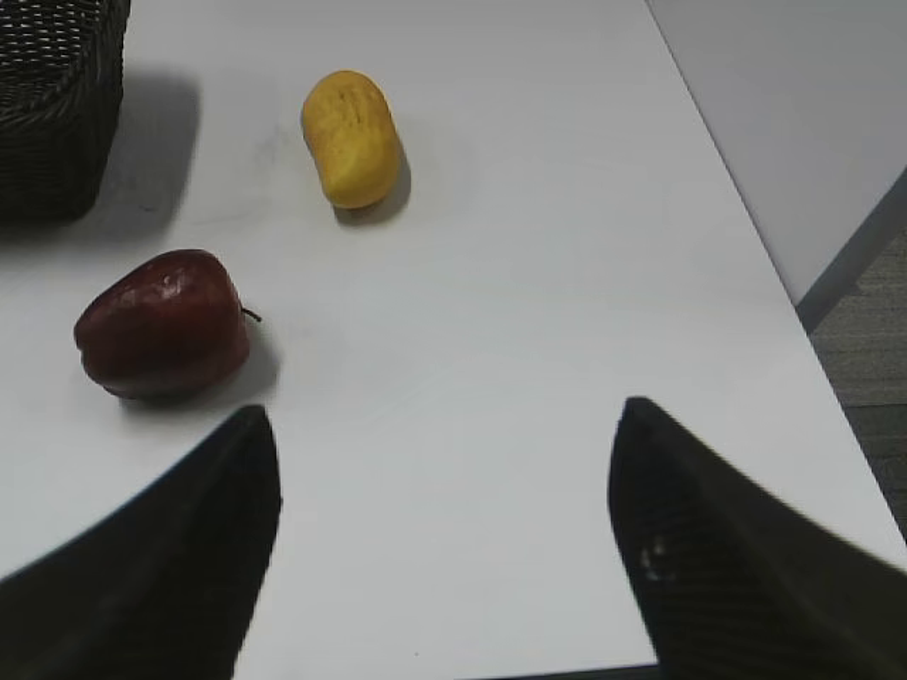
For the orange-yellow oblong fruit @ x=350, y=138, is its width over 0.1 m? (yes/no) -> no
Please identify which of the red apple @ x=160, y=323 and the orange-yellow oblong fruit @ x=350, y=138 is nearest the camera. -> red apple
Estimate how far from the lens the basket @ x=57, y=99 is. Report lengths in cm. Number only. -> 37.3
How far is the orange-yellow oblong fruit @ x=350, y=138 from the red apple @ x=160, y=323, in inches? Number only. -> 6.9
